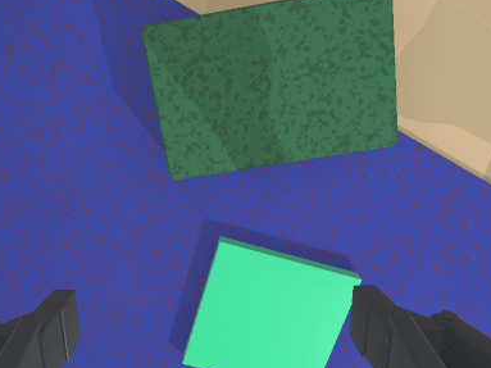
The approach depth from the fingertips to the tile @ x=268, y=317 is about 5.0 centimetres.
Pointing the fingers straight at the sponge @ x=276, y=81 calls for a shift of 2.6 centimetres right and 8.9 centimetres up.
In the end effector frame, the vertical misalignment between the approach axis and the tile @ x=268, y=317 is 3.4 centimetres down.
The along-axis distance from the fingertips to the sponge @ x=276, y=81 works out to 3.1 centimetres.
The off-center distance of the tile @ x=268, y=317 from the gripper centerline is 3.0 centimetres right.
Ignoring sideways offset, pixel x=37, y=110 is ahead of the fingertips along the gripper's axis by 5.9 centimetres.
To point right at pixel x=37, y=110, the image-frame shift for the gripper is up.
